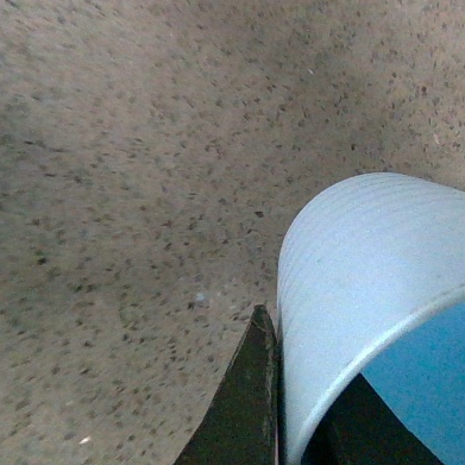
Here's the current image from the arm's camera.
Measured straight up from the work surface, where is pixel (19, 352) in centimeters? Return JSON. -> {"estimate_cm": 0.0}
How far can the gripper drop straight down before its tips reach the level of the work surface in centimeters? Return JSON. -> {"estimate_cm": 5.9}
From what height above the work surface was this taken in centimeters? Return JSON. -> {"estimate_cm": 15.6}
